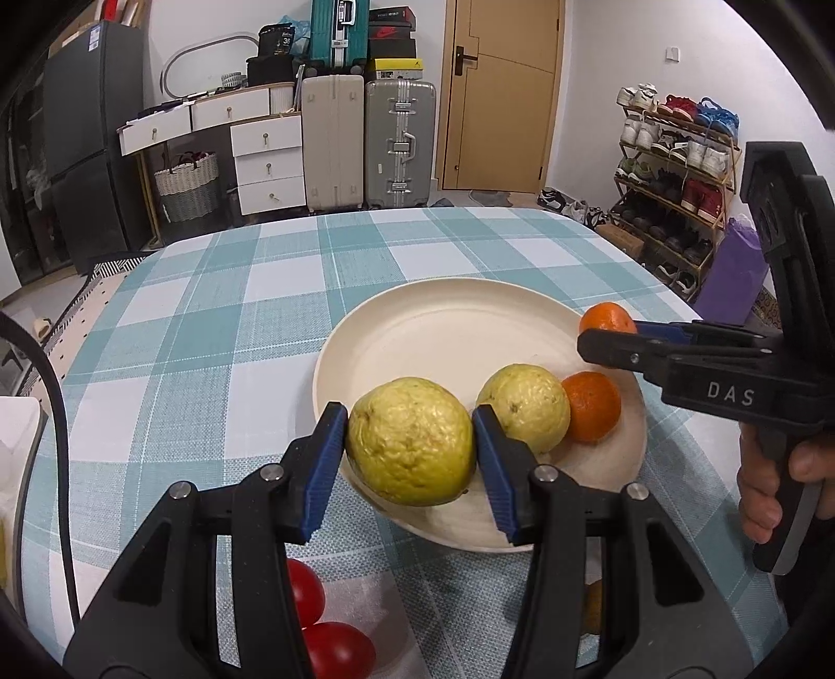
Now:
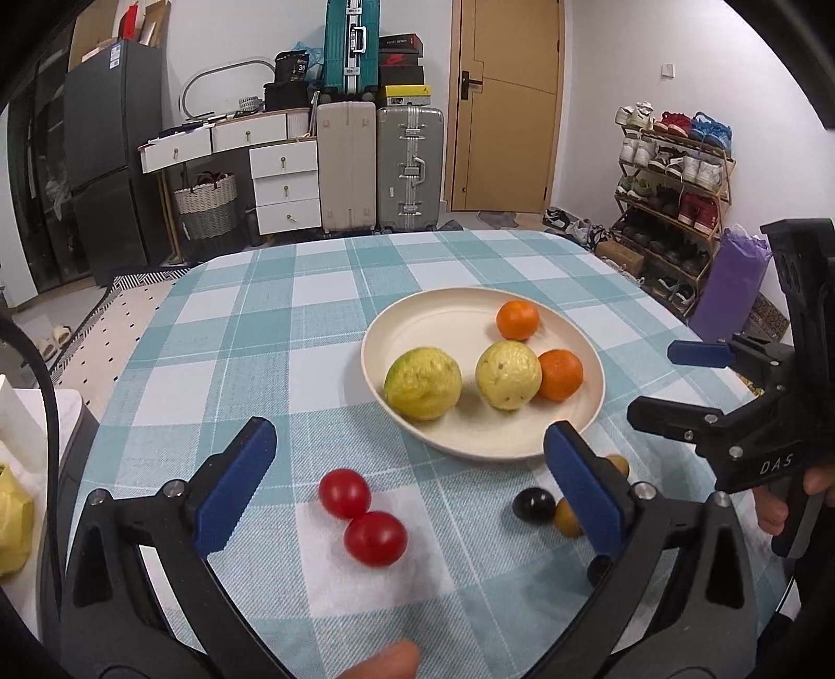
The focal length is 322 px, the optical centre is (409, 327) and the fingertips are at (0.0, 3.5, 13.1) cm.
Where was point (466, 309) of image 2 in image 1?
[461, 308]
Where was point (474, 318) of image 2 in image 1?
[472, 319]
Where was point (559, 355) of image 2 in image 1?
[591, 382]
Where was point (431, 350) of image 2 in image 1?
[419, 386]
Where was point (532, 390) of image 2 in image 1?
[556, 439]
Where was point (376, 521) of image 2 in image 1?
[333, 636]
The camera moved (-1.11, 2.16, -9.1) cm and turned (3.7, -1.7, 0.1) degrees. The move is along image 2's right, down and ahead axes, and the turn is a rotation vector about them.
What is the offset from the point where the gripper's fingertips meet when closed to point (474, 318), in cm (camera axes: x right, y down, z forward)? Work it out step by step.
Same point in image 1: (472, 319)
Lens distortion: small
Without the rotation = (472, 319) rotated by (-3.7, 1.7, -0.1) degrees = (482, 340)
Shift in y = 340 - 318 = 22 px
Pixels from centre = 340 - 327 = 13 px
Depth = (focal length * move down - pixels from centre * move ahead) / shift = (322 * 2.16 - 13 * (-9.1)) / 22 = (695.52 - (-118.3)) / 22 = 813.82 / 22 = 37.0 cm
Right of the camera = (x - centre x) * depth / focal length = (474 - 409) * 37.0 / 322 = 7.5 cm
Down from the camera = (y - centre y) * depth / focal length = (318 - 327) * 37.0 / 322 = -1.0 cm
From the fingertips = (right, down, depth) - fingertips = (7.5, -1.0, 37.0) - (0.0, 3.5, 13.1) = (7.5, -4.5, 23.9) cm
Between the fingers? no
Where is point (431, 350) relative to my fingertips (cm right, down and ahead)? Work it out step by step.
Same point in image 1: (419, 386)
Lens distortion: small
Without the rotation = (419, 386) rotated by (-3.7, 1.7, -0.1) degrees = (429, 408)
Shift in y = 408 - 350 = 58 px
Pixels from centre = 408 - 327 = 81 px
Depth = (focal length * move down - pixels from centre * move ahead) / shift = (322 * 2.16 - 81 * (-9.1)) / 58 = (695.52 - (-737.1)) / 58 = 1432.62 / 58 = 24.7 cm
Right of the camera = (x - centre x) * depth / focal length = (431 - 409) * 24.7 / 322 = 1.7 cm
Down from the camera = (y - centre y) * depth / focal length = (350 - 327) * 24.7 / 322 = 1.8 cm
From the fingertips = (right, down, depth) - fingertips = (1.7, 1.8, 24.7) - (0.0, 3.5, 13.1) = (1.7, -1.7, 11.6) cm
Between the fingers? no
